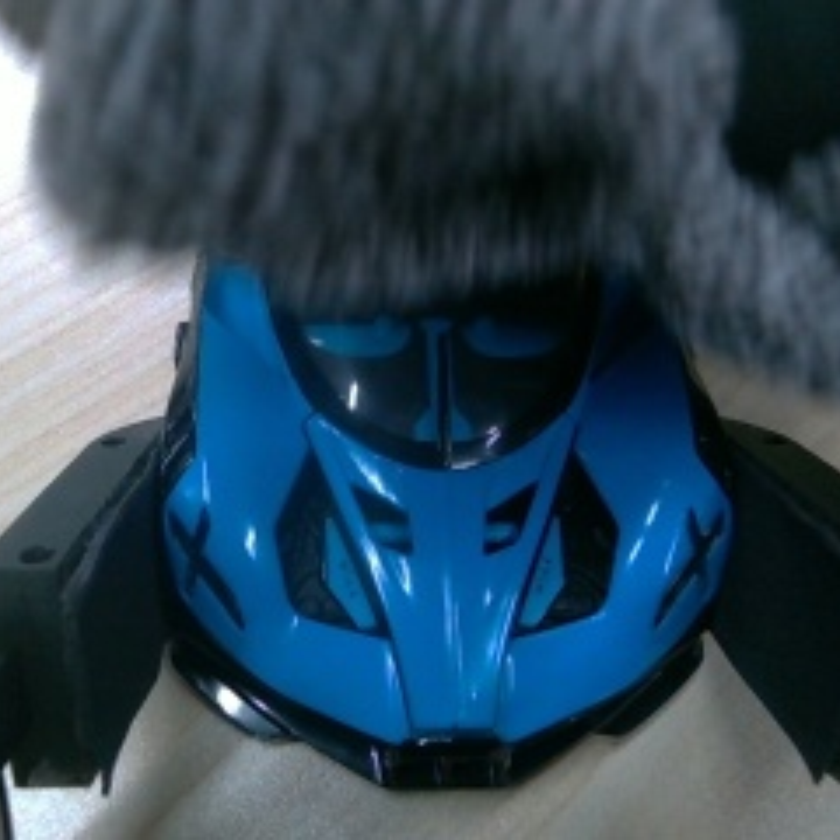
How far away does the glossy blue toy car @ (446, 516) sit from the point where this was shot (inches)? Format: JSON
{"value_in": 3.0}
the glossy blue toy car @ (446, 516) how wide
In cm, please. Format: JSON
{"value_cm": 5.8}
